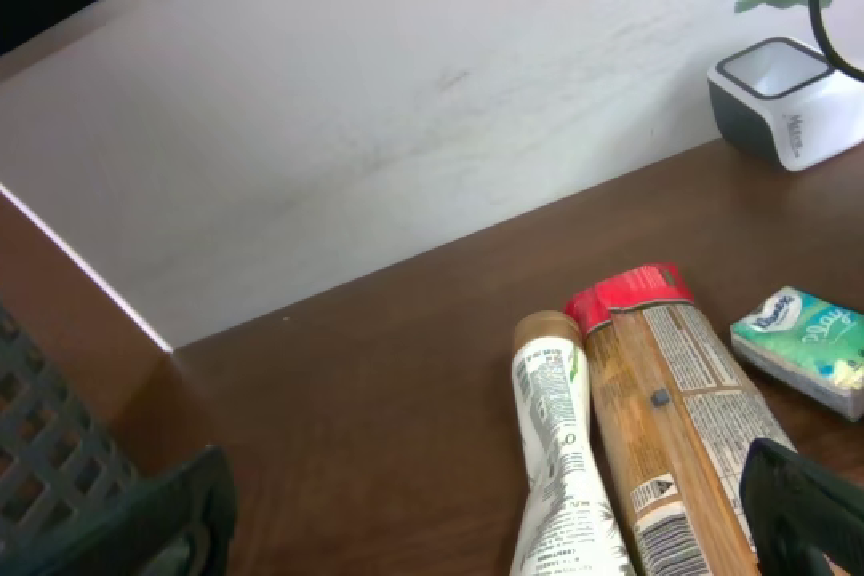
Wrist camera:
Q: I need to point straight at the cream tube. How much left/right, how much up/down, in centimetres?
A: right: 3.3, then down: 11.5
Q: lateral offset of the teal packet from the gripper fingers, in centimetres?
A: right: 16.6
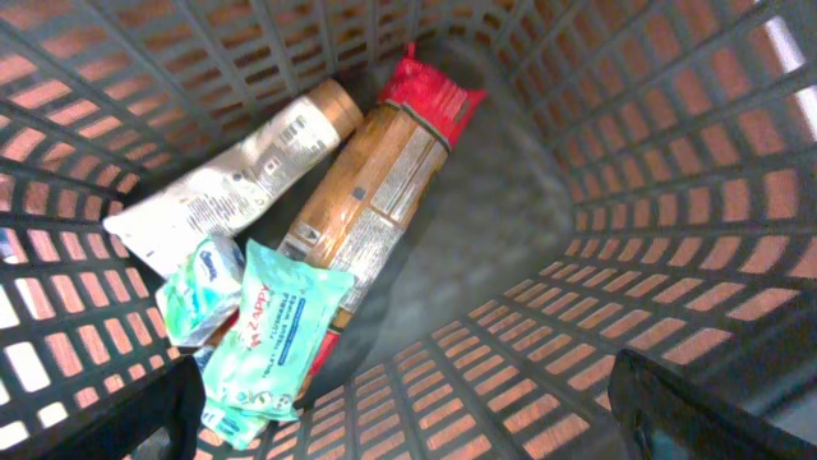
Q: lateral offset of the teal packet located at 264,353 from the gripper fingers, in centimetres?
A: left: 10.0
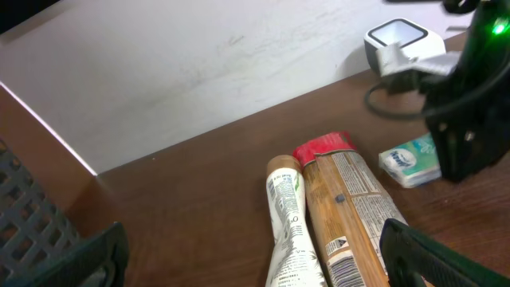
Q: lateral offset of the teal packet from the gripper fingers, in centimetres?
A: right: 16.5
